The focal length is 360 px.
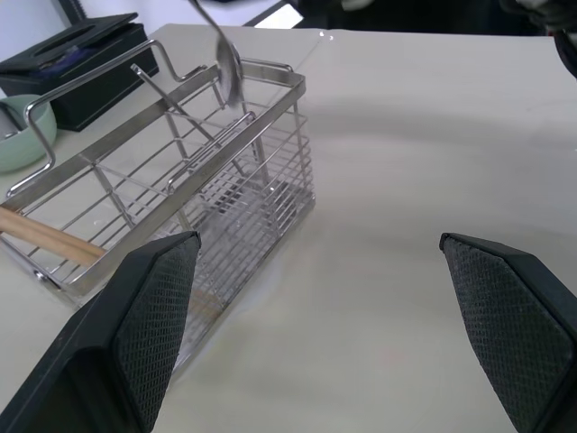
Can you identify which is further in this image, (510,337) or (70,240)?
(70,240)

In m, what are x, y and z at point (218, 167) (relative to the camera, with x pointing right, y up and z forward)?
(-0.042, 0.030, 0.213)

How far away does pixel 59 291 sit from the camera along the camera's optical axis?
0.554 feet

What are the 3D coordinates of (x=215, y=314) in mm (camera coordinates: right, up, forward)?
(-58, -78, 285)

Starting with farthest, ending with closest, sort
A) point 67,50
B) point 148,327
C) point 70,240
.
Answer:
point 67,50
point 70,240
point 148,327

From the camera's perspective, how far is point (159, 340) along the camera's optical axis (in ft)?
0.236

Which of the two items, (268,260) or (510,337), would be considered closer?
(510,337)

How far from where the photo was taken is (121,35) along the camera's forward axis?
56.4 centimetres

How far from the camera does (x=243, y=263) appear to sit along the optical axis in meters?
0.309

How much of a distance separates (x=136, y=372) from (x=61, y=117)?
0.581 m

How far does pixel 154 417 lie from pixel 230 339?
0.207 metres

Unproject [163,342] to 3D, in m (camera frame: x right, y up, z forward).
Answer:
(-0.026, -0.026, 0.074)

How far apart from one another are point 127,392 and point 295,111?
231mm

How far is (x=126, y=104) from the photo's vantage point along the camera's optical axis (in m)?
0.570

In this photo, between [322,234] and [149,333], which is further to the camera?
[322,234]

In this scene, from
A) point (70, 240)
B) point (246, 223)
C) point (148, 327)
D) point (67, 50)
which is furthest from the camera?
point (67, 50)

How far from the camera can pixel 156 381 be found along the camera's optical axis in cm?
7.0

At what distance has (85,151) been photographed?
232 mm

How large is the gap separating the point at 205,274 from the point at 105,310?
0.228 m

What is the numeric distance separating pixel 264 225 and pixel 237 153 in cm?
10.8

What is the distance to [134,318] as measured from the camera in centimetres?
6.3

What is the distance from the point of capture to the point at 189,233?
102mm

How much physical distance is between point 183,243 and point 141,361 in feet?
0.110
